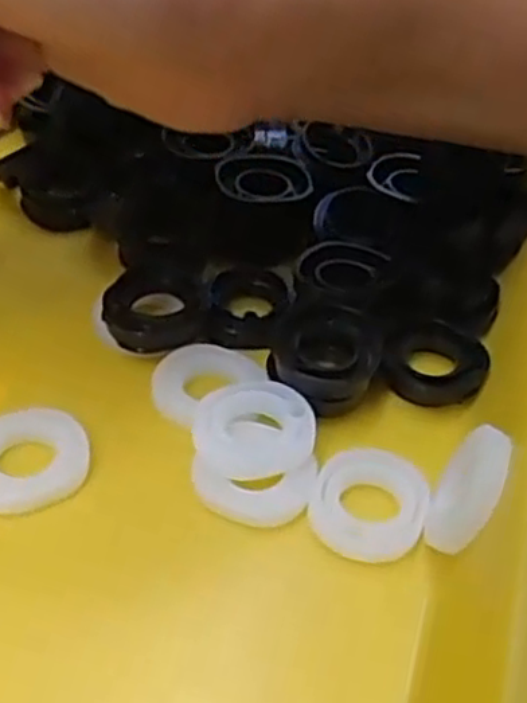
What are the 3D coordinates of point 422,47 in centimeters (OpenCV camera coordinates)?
(3.3, -6.3, 18.6)

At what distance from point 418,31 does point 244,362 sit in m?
0.082

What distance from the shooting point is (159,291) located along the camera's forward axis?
0.726 ft

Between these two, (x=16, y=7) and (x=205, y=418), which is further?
(x=205, y=418)

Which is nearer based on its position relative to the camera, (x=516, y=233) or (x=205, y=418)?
(x=205, y=418)

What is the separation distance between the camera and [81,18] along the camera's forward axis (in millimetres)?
159

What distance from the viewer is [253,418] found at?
0.197m

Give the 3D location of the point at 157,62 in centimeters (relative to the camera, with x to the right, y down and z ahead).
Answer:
(-2.0, -5.5, 17.0)

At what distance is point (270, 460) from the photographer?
7.40 inches

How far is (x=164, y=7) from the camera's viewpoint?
15.7 cm

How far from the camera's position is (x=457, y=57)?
192 mm

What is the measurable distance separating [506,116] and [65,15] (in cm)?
10.8

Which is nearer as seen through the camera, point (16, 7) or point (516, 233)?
point (16, 7)

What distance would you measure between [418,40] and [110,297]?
9.1cm

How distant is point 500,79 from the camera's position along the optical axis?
201 millimetres

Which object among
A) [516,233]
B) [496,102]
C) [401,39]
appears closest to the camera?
[401,39]

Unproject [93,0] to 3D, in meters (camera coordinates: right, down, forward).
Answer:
(-0.029, -0.060, 0.155)

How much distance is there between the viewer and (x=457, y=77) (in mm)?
198

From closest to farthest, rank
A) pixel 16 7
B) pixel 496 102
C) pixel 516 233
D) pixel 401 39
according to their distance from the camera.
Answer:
pixel 16 7, pixel 401 39, pixel 496 102, pixel 516 233

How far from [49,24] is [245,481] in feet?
0.312

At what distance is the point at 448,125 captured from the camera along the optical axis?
0.697 feet
